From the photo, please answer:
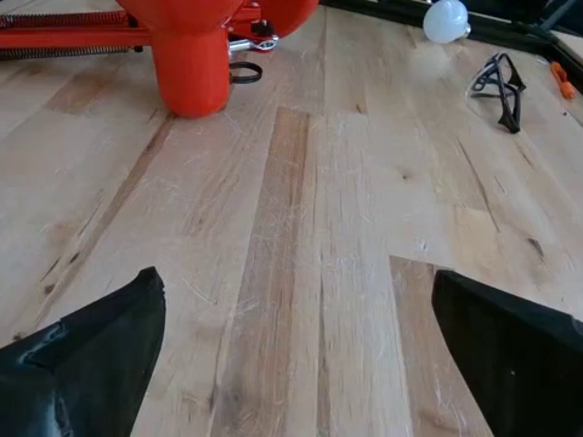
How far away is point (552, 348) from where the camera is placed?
70 millimetres

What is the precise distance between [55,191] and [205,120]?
0.132 m

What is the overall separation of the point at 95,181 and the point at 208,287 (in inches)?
4.21

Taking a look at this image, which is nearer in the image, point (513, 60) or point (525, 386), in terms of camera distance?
point (525, 386)

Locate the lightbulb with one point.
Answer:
[447, 18]

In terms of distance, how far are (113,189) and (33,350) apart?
0.198 meters

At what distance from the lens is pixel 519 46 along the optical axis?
0.653m

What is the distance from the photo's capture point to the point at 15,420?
48mm

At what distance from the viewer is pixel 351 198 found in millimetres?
286

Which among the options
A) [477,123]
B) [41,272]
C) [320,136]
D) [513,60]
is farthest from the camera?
[513,60]

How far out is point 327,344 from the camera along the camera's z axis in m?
0.198

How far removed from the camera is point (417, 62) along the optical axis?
0.515 meters

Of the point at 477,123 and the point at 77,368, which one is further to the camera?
the point at 477,123

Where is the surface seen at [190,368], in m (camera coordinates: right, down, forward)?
(-0.046, 0.067, 0.173)

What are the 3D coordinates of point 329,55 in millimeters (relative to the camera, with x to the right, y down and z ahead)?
(45, -195, 474)

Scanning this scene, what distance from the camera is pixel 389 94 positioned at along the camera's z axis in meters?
0.427

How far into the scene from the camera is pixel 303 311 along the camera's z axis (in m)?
0.208

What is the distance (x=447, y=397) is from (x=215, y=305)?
0.397 feet
